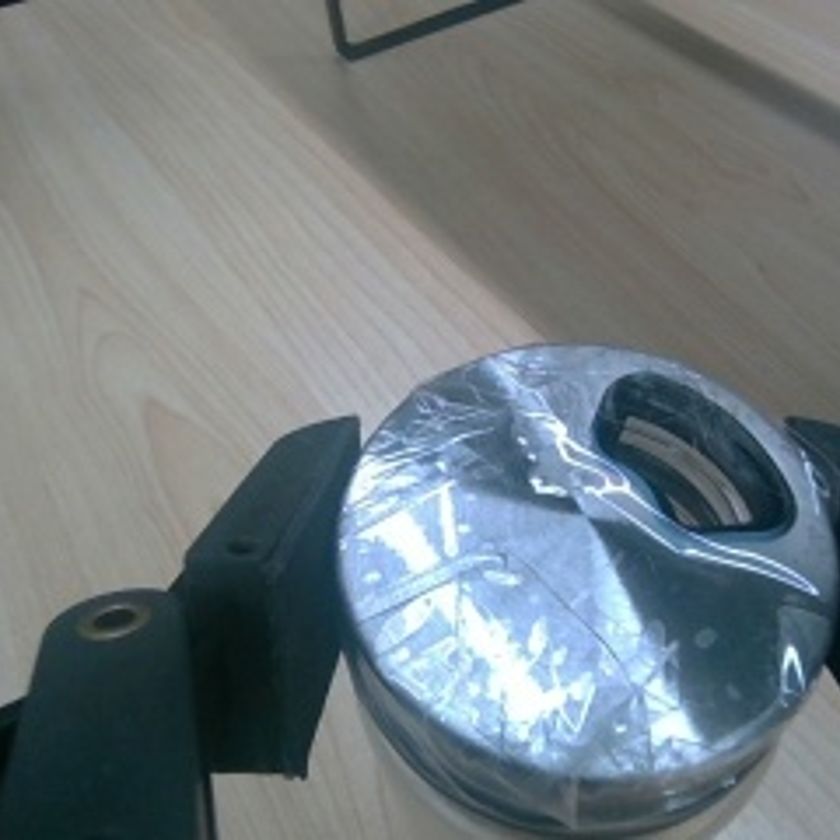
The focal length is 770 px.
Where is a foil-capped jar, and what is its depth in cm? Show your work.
Location: (589, 561)
Opposite edges: (341, 591), (838, 591)
Apparent size = 838 - 341 = 497 px
Actual size: about 5.3 cm
Distance = focal length * actual size / apparent size = 770 * 5.3 / 497 = 8.2 cm
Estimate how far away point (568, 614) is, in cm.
7.8
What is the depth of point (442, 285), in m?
0.39
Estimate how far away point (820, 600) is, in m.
0.08
